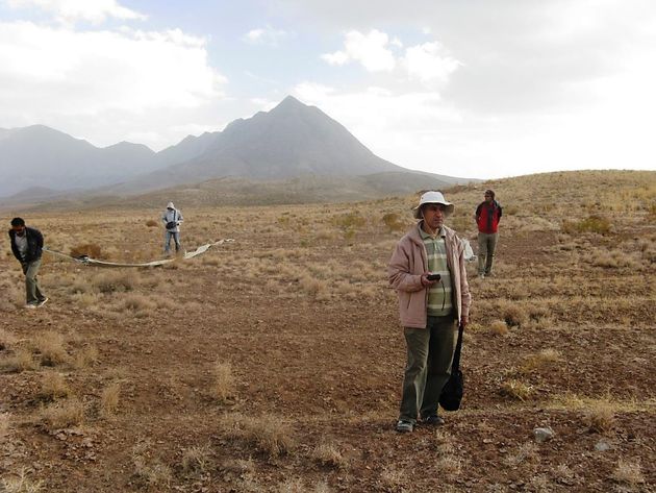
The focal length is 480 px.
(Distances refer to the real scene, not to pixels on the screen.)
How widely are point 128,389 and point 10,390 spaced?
1375 mm

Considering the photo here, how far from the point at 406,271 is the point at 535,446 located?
6.14ft

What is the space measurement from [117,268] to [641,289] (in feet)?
43.1

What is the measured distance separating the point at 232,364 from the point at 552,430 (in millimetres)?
4380

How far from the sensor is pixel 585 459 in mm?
3945

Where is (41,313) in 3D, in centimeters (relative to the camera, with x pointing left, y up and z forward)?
(573, -133, 963)

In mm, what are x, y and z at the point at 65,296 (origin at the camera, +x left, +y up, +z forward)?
(6059, -1152, 11109)

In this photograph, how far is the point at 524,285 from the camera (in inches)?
427

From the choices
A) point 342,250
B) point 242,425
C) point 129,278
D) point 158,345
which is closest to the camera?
point 242,425

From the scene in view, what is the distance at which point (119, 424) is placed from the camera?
16.7ft

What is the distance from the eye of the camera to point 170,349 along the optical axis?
7.69m

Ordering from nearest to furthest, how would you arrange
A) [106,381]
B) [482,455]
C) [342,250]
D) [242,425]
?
[482,455] < [242,425] < [106,381] < [342,250]

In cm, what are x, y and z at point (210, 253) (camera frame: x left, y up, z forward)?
(433, -27, 1781)

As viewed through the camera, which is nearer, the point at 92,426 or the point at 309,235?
the point at 92,426

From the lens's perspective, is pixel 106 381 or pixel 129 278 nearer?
pixel 106 381

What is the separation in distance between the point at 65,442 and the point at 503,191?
39855 millimetres

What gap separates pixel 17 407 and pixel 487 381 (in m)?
5.75

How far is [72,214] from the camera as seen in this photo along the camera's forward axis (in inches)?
2768

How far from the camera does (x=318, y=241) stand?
21.2 m

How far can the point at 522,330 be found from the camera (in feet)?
26.7

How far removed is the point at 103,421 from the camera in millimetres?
5172

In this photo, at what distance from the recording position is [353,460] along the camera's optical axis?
4148 mm

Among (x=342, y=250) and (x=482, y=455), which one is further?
(x=342, y=250)
